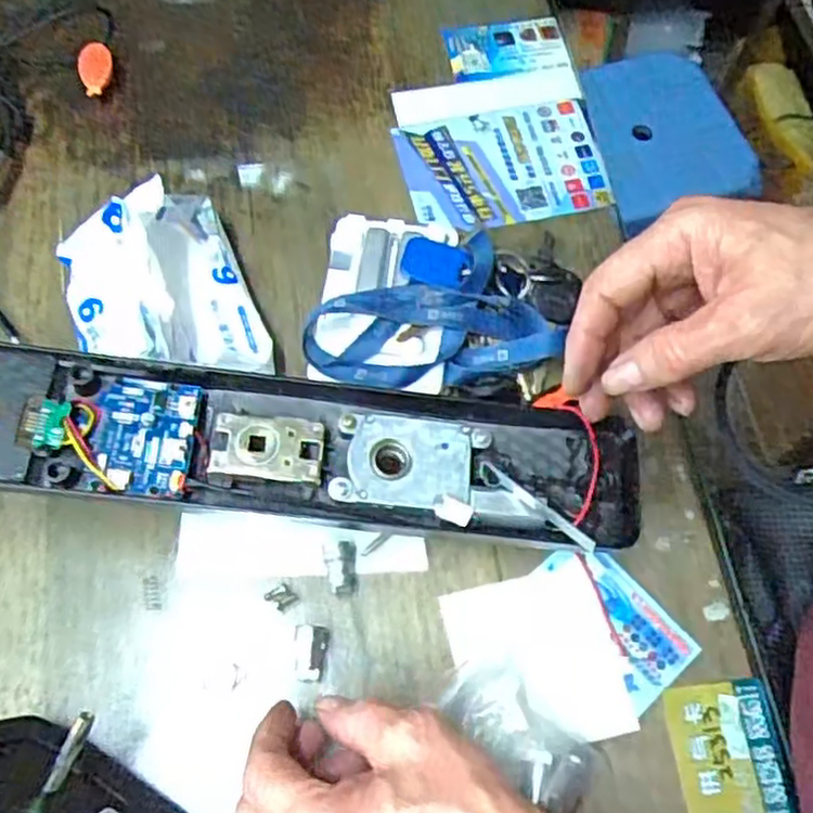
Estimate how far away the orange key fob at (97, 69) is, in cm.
55.2
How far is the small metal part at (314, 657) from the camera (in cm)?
39.9
